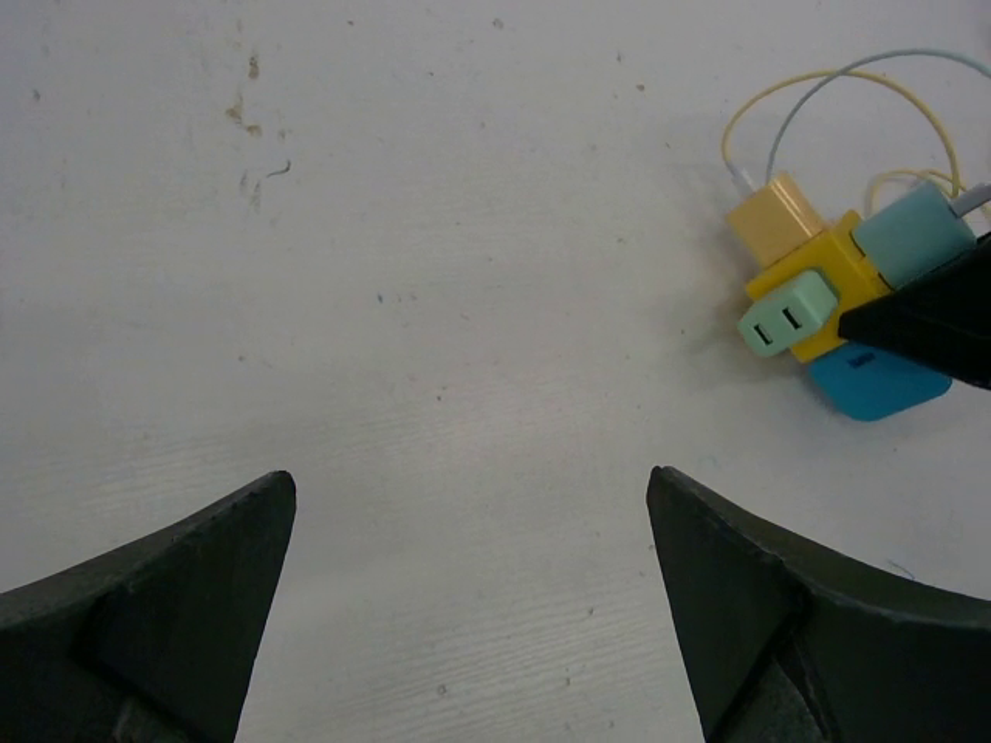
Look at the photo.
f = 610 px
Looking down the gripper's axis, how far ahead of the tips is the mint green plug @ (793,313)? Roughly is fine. It's 16 cm.
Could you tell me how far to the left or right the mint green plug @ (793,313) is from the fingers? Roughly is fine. Estimate: 17 cm right.
